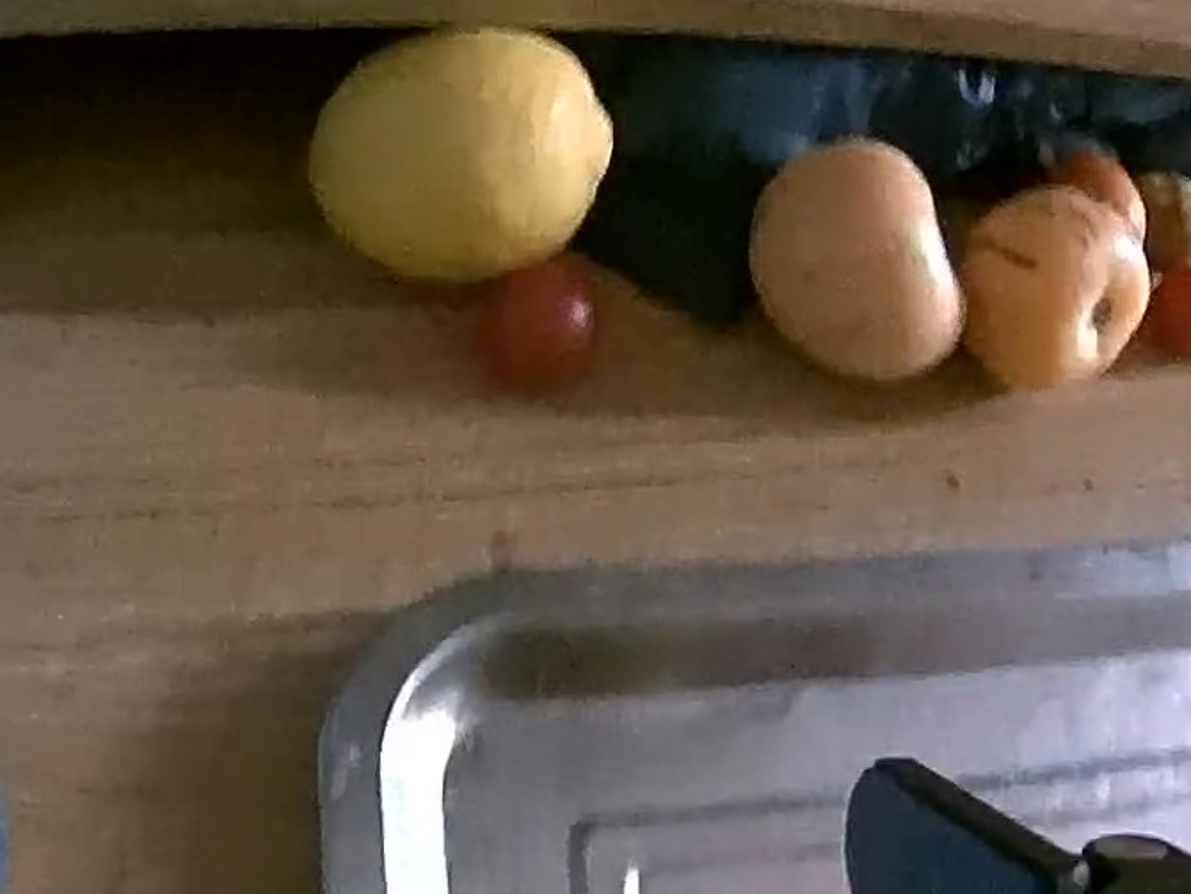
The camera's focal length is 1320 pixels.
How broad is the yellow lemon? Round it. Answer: Close to 0.06 m.
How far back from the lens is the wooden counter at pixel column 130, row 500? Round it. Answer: Close to 0.26 m.
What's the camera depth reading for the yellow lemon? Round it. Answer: It's about 0.26 m away.
